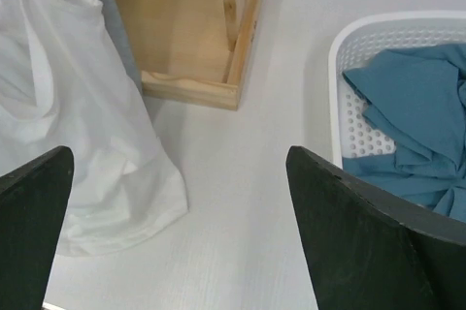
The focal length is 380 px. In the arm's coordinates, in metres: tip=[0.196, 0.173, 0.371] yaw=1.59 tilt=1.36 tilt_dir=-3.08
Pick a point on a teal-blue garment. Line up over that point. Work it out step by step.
Teal-blue garment: pixel (431, 97)
Going straight down, the gripper lands at: (233, 251)
Gap right in the picture ≈ 0.260 m
Gap up in the picture ≈ 0.172 m
Picture right, in the arm's axes = (cos(yaw), sin(yaw)) = (cos(1.59), sin(1.59)) = (-0.019, 1.000)
Picture up, in the arm's axes = (-sin(yaw), cos(yaw)) = (-1.000, -0.019)
Move = gap right · picture right + gap up · picture up = 0.260 · (-0.019, 1.000) + 0.172 · (-1.000, -0.019) = (-0.177, 0.257) m
Target = tip + move = (0.196, 0.173) + (-0.177, 0.257) = (0.019, 0.430) m
Length of the move = √((-0.177)² + 0.257²) = 0.312 m
Lined up before the move (within 0.02 m)? 0.312 ≥ 0.02, so no
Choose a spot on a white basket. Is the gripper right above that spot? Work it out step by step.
White basket: pixel (375, 34)
Going straight down, the gripper lands at: (233, 251)
Gap right in the picture ≈ 0.201 m
Gap up in the picture ≈ 0.251 m
Picture right, in the arm's axes = (cos(yaw), sin(yaw)) = (cos(1.59), sin(1.59)) = (-0.019, 1.000)
Picture up, in the arm's axes = (-sin(yaw), cos(yaw)) = (-1.000, -0.019)
Move = gap right · picture right + gap up · picture up = 0.201 · (-0.019, 1.000) + 0.251 · (-1.000, -0.019) = (-0.255, 0.196) m
Target = tip + move = (0.196, 0.173) + (-0.255, 0.196) = (-0.059, 0.369) m
Length of the move = √((-0.255)² + 0.196²) = 0.322 m
Lined up (within 0.02 m)? 0.322 ≥ 0.02, so no
